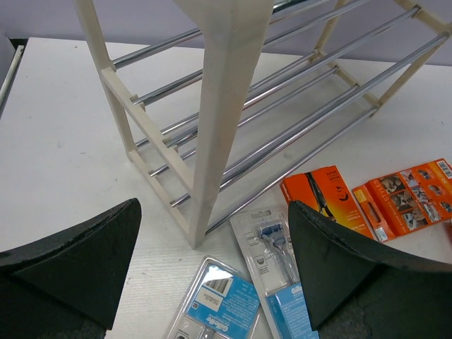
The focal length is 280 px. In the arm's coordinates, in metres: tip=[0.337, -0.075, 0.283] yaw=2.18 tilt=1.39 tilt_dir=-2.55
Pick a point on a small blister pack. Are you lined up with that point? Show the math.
Small blister pack: at (220, 303)
Spot straight below the gripper: (195, 276)
Gap right in the picture ≈ 0.034 m
Gap up in the picture ≈ -0.033 m
Picture right, in the arm's axes = (cos(yaw), sin(yaw)) = (cos(2.18), sin(2.18)) = (-0.572, 0.820)
Picture up, in the arm's axes = (-sin(yaw), cos(yaw)) = (-0.820, -0.572)
Move = gap right × picture right + gap up × picture up = 0.034 × (-0.572, 0.820) + (-0.033) × (-0.820, -0.572) = (0.008, 0.047) m
Goal = tip + move = (0.337, -0.075) + (0.008, 0.047) = (0.345, -0.028) m
Length of the move = √(0.008² + 0.047²) = 0.048 m
Lined up (within 0.02 m)? 0.048 ≥ 0.02, so no
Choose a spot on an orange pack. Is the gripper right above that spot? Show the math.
Orange pack: at (410, 199)
Spot straight below the gripper: (195, 276)
Gap right in the picture ≈ 0.344 m
Gap up in the picture ≈ 0.128 m
Picture right, in the arm's axes = (cos(yaw), sin(yaw)) = (cos(2.18), sin(2.18)) = (-0.572, 0.820)
Picture up, in the arm's axes = (-sin(yaw), cos(yaw)) = (-0.820, -0.572)
Move = gap right × picture right + gap up × picture up = 0.344 × (-0.572, 0.820) + 0.128 × (-0.820, -0.572) = (-0.302, 0.209) m
Goal = tip + move = (0.337, -0.075) + (-0.302, 0.209) = (0.035, 0.134) m
Length of the move = √((-0.302)² + 0.209²) = 0.367 m
Lined up (within 0.02 m)? 0.367 ≥ 0.02, so no
